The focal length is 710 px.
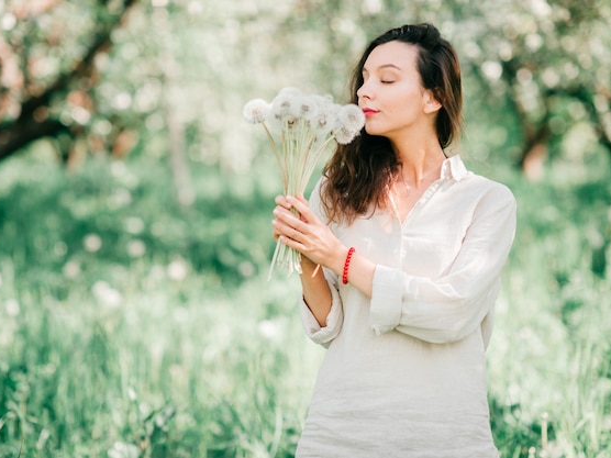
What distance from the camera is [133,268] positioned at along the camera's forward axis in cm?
592

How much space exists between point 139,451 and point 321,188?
4.52 ft

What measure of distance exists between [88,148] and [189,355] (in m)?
14.3

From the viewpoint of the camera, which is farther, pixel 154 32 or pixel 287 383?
pixel 154 32

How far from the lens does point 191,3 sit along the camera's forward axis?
486 cm

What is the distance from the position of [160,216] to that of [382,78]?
6.45 m

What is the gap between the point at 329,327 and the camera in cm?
205

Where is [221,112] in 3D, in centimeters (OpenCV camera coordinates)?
(-107, -148, 907)

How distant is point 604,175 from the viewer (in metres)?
11.2

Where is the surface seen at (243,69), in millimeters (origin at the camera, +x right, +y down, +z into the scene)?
(-713, -1828, 8177)

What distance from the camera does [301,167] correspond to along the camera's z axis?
77.3 inches

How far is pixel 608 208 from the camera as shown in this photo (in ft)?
24.0

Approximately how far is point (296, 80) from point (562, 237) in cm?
349

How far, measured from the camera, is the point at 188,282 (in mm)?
5510

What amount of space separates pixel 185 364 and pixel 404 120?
216 centimetres

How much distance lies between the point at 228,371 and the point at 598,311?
6.81 feet

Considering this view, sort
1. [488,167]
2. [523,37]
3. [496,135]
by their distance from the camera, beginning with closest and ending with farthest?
1. [488,167]
2. [523,37]
3. [496,135]

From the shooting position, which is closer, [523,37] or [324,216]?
[324,216]

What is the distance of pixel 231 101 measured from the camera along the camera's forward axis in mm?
8745

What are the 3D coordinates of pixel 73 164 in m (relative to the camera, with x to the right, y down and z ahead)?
(-5.20, -1.45, 15.91)

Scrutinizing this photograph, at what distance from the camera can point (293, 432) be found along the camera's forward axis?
123 inches

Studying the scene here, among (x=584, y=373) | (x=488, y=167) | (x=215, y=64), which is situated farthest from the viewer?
(x=215, y=64)

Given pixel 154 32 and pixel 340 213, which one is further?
pixel 154 32
